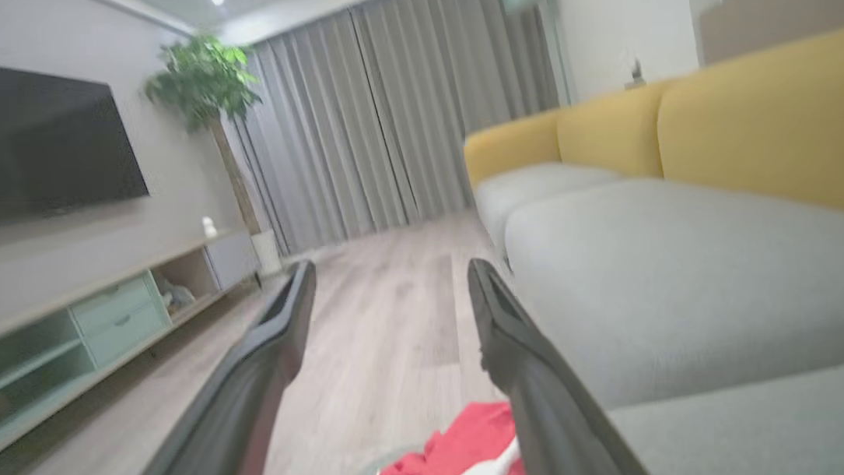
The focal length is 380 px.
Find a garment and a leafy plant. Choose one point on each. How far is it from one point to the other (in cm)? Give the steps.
Garment: pixel (464, 473), depth ≈ 22.3 cm
Leafy plant: pixel (201, 88), depth ≈ 281.3 cm
Offset across the image ≈ 196.2 cm
Depth offset = 281.3 − 22.3 = 259.0 cm
Distance = √(offset across the image² + depth offset²) = √(196.2² + 259.0²) = 324.9 cm
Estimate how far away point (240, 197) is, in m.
3.159
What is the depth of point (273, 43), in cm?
352.6
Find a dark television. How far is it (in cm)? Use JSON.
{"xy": [15, 154], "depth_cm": 168.3}
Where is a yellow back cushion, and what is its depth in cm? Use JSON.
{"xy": [772, 128], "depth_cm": 86.9}
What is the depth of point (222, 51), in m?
2.906
